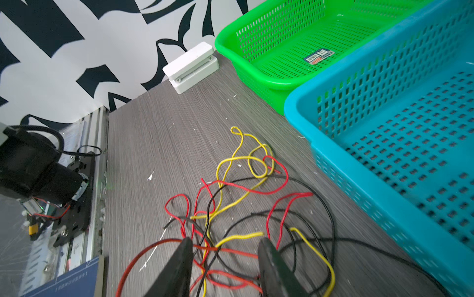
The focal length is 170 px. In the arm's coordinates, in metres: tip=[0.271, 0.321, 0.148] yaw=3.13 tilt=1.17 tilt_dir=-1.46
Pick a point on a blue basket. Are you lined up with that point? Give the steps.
Blue basket: at (382, 114)
Where the gripper would land if it went straight down: (259, 270)
Gap right in the picture: about 0.201 m
Gap up in the picture: about 0.172 m
Picture right, in the arm's axes = (cos(yaw), sin(yaw)) = (cos(3.13), sin(3.13)) = (-1.000, 0.012)
Picture up, in the arm's axes = (-sin(yaw), cos(yaw)) = (-0.012, -1.000)
Move = gap right * picture right + gap up * picture up = 0.201 * (-1.000, 0.012) + 0.172 * (-0.012, -1.000) = (-0.203, -0.170) m
Target = tip + move = (0.271, 0.321) + (-0.203, -0.170) = (0.068, 0.151) m
Length of the move = sqrt((-0.203)^2 + (-0.170)^2) = 0.265 m
Lined up (within 0.02 m)? 0.265 >= 0.02, so no
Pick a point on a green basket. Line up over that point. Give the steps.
Green basket: at (270, 43)
Where the gripper would land if it went straight down: (259, 270)
Gap right in the picture: about 0.079 m
Gap up in the picture: about 0.422 m
Picture right, in the arm's axes = (cos(yaw), sin(yaw)) = (cos(3.13), sin(3.13)) = (-1.000, 0.012)
Picture up, in the arm's axes = (-sin(yaw), cos(yaw)) = (-0.012, -1.000)
Move = gap right * picture right + gap up * picture up = 0.079 * (-1.000, 0.012) + 0.422 * (-0.012, -1.000) = (-0.084, -0.421) m
Target = tip + move = (0.271, 0.321) + (-0.084, -0.421) = (0.187, -0.100) m
Length of the move = sqrt((-0.084)^2 + (-0.421)^2) = 0.429 m
Lined up before the move (within 0.02 m)? 0.429 >= 0.02, so no
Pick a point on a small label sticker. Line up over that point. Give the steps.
Small label sticker: at (321, 54)
Where the gripper would land if it went straight down: (259, 270)
Gap right in the picture: about 0.177 m
Gap up in the picture: about 0.358 m
Picture right, in the arm's axes = (cos(yaw), sin(yaw)) = (cos(3.13), sin(3.13)) = (-1.000, 0.012)
Picture up, in the arm's axes = (-sin(yaw), cos(yaw)) = (-0.012, -1.000)
Move = gap right * picture right + gap up * picture up = 0.177 * (-1.000, 0.012) + 0.358 * (-0.012, -1.000) = (-0.181, -0.356) m
Target = tip + move = (0.271, 0.321) + (-0.181, -0.356) = (0.090, -0.035) m
Length of the move = sqrt((-0.181)^2 + (-0.356)^2) = 0.399 m
Lined up before the move (within 0.02 m)? 0.399 >= 0.02, so no
